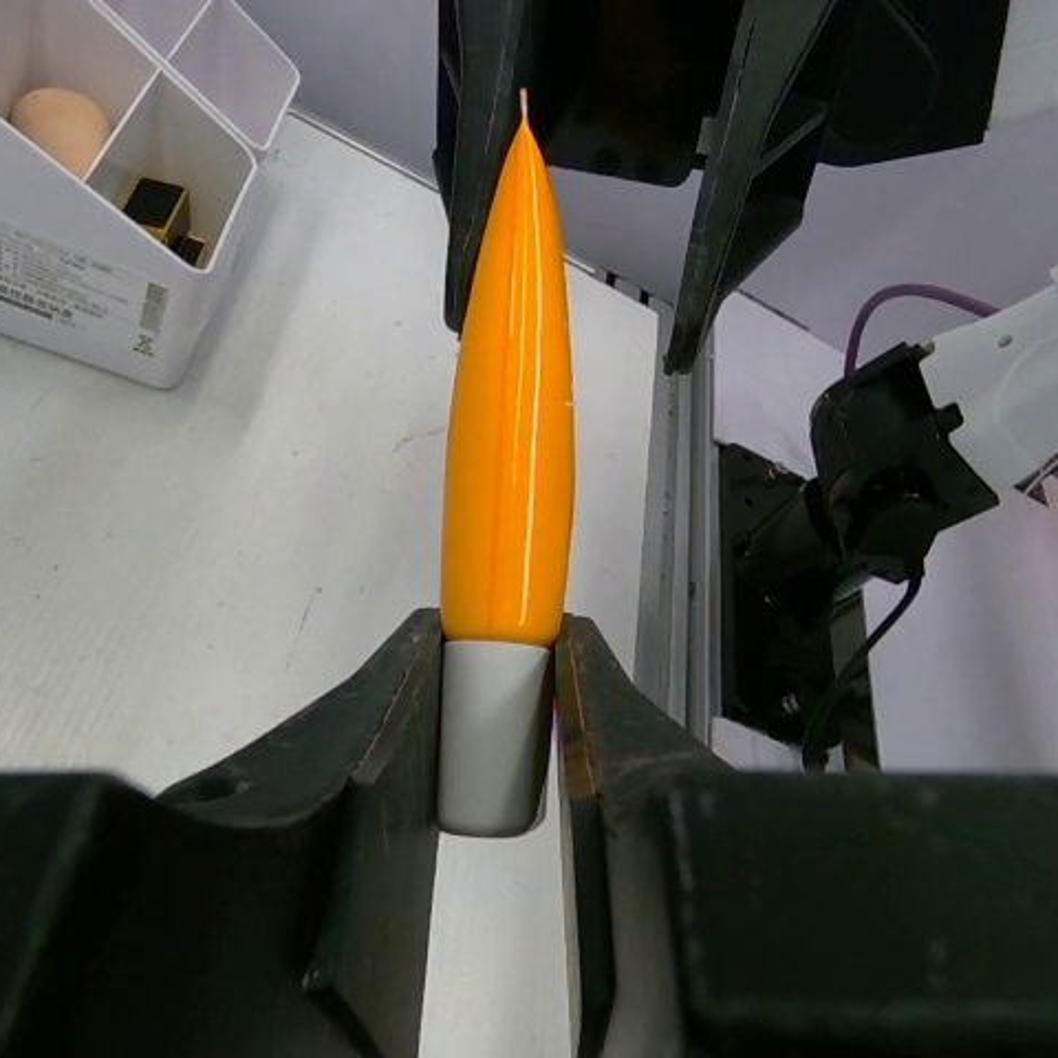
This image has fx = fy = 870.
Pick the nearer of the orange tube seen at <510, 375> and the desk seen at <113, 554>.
the orange tube
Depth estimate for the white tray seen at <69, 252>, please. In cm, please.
around 32.8 cm
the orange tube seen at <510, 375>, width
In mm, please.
around 20 mm
